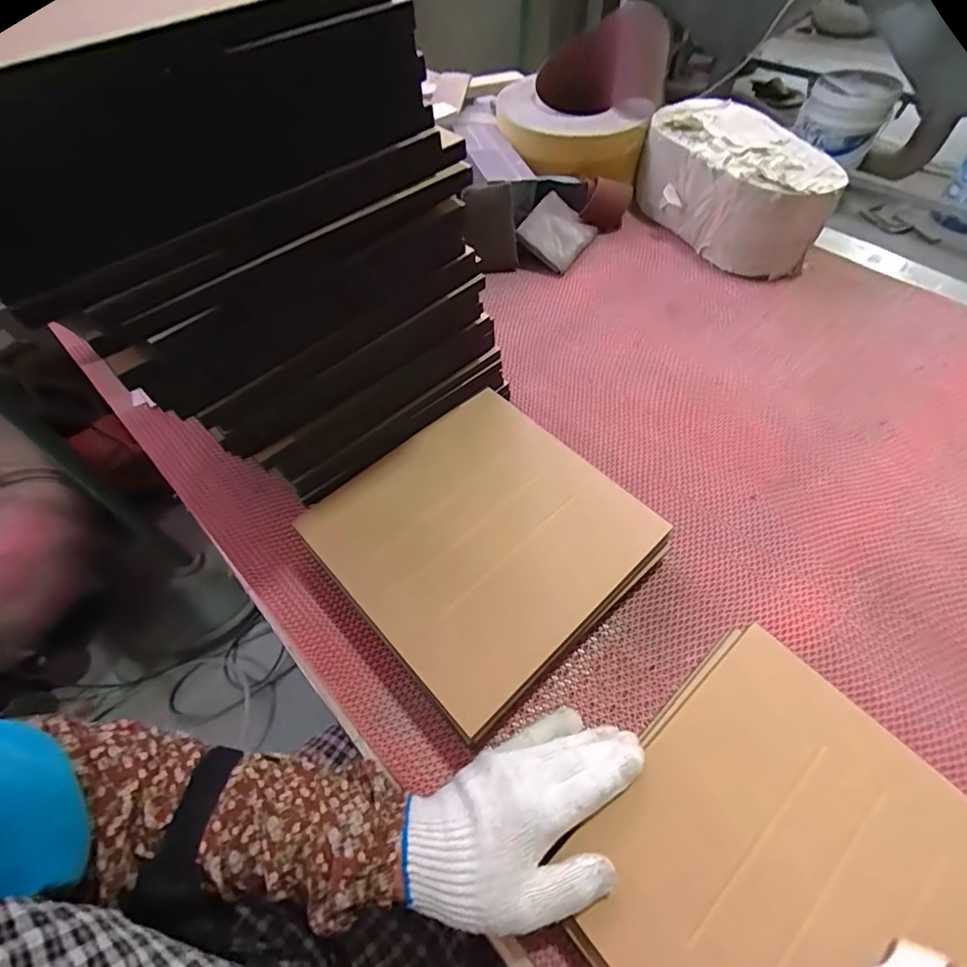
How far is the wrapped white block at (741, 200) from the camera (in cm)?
73.6
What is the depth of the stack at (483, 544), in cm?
46.9
